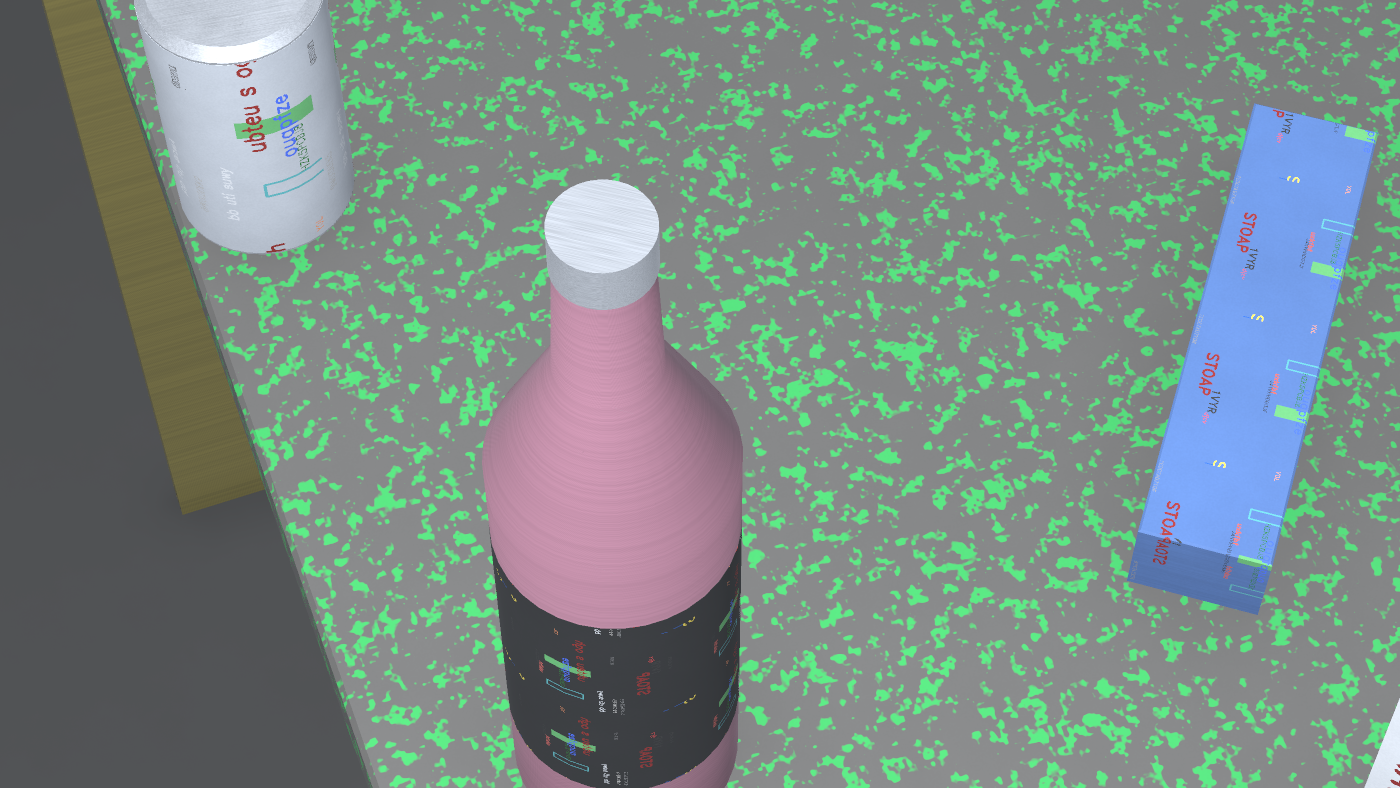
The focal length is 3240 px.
Prompt: Tell me the distance from the viewpoint to the bottle @ 616,524. Reply in plain English.
Response: The depth of the bottle @ 616,524 is 91 centimetres.

Prompt: Tell me the distance from the viewpoint to the box @ 1253,361. Reply in plain English.
Response: The depth of the box @ 1253,361 is 114 centimetres.

Prompt: Tell me the distance from the viewpoint to the can @ 251,117. Reply in plain English.
Response: The depth of the can @ 251,117 is 113 centimetres.

Prompt: Tell me the distance from the viewpoint to the spot at pixel 519,707. Reply in plain English.
Response: The depth of the spot at pixel 519,707 is 104 centimetres.

Prompt: Tell me the distance from the viewpoint to the spot at pixel 33,385. Reply in plain English.
Response: The depth of the spot at pixel 33,385 is 214 centimetres.

